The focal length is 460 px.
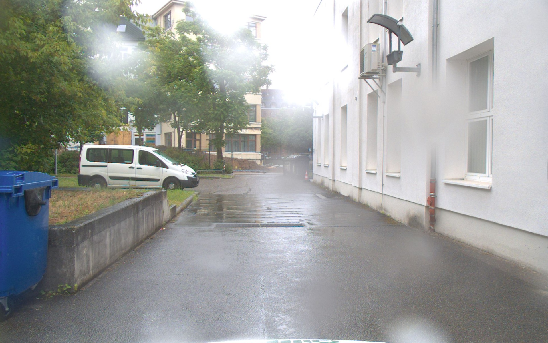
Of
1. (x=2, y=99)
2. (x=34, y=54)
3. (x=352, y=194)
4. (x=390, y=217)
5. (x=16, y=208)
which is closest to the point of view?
(x=16, y=208)

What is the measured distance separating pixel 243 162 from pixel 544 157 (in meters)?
50.4

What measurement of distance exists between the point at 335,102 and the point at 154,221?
1176 cm

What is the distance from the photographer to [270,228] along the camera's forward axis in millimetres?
10116

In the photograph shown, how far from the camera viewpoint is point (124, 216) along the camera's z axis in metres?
7.10

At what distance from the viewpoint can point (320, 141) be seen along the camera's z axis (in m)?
24.1

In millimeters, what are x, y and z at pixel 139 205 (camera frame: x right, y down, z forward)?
(-2441, 611, 8072)

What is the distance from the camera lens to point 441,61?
9.33 m

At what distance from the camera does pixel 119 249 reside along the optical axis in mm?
7022

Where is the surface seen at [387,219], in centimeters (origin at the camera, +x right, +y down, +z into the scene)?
(270, 121, 1140)

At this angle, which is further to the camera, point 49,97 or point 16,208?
point 49,97

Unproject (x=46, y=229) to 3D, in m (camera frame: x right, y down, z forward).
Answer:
(-2.45, 0.61, 4.87)

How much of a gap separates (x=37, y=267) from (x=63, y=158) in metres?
30.6

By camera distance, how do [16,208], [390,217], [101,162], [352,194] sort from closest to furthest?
[16,208], [390,217], [352,194], [101,162]

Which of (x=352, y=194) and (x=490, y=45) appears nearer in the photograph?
(x=490, y=45)

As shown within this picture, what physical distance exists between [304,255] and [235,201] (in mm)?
9030

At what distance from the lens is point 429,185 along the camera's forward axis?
9.66m

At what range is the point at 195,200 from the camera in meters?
16.5

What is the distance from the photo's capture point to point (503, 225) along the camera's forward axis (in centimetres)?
717

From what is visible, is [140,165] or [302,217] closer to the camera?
[302,217]

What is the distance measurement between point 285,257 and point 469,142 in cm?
446

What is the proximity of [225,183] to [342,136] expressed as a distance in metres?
8.67

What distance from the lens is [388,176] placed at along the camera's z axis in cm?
1225
